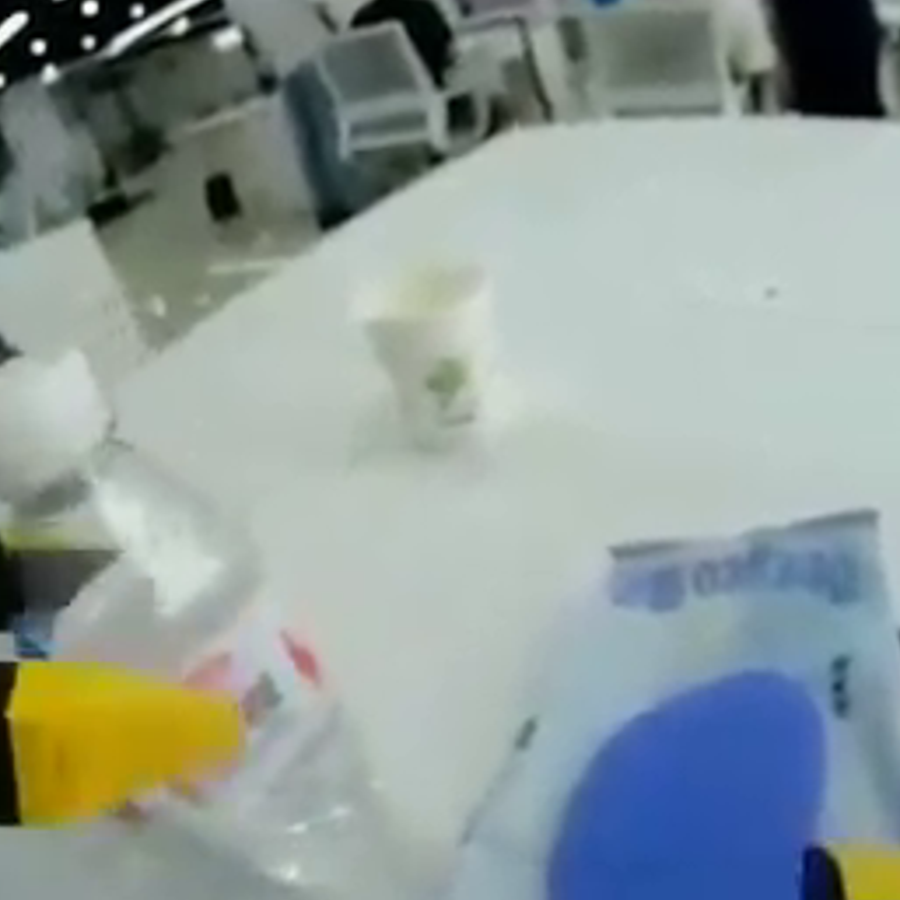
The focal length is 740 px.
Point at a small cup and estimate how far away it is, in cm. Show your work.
Location: (432, 323)
Opposite edges: (390, 373), (492, 327)
Size in pixels = √((492 − 390)² + (373 − 327)²) = 112 px
True size ≈ 5.6 cm
Distance from the camera = focal length × true size ÷ size in pixels = 740 × 5.6 ÷ 112 = 37.0 cm
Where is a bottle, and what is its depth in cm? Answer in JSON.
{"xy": [176, 604], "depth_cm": 14.6}
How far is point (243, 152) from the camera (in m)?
4.353
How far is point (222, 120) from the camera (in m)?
4.256
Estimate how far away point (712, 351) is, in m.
0.381
